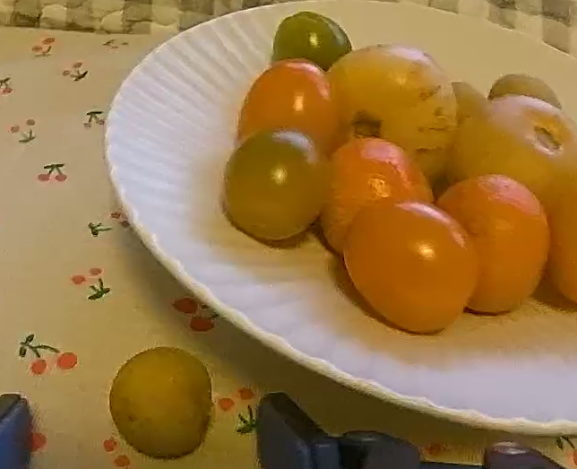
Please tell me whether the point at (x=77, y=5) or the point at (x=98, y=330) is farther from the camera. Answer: the point at (x=77, y=5)
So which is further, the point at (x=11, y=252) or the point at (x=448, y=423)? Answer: The point at (x=11, y=252) is further.
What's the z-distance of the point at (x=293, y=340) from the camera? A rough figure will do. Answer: Its depth is about 14 centimetres.
